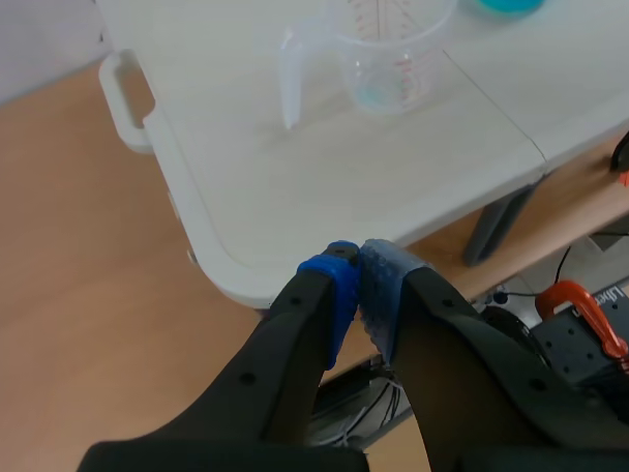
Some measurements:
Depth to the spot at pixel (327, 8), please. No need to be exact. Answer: Depth: 30 centimeters.
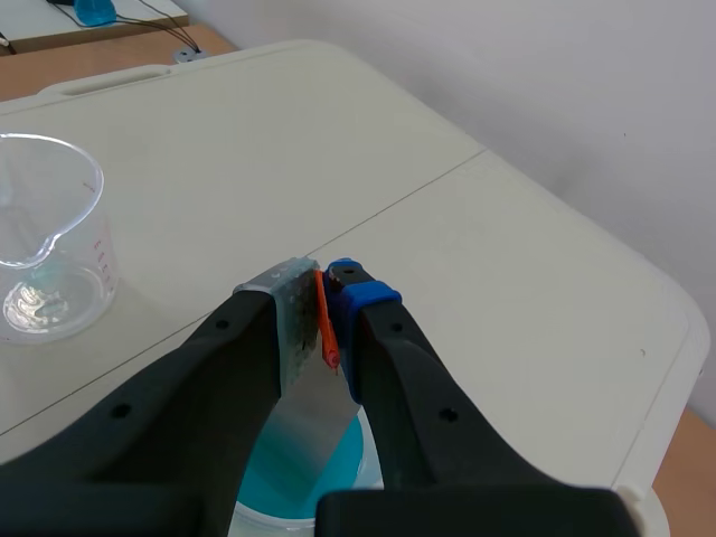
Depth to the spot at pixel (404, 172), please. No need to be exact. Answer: Depth: 44 centimeters.
